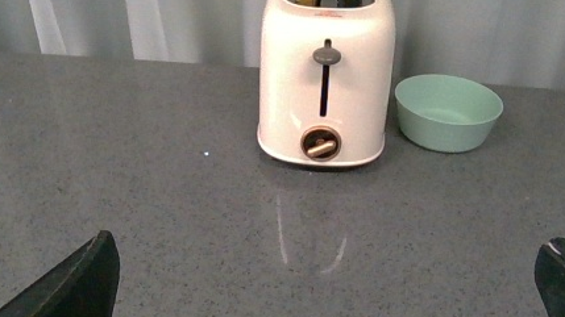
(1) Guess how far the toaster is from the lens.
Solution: 456 mm
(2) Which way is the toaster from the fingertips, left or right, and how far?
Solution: right: 36 mm
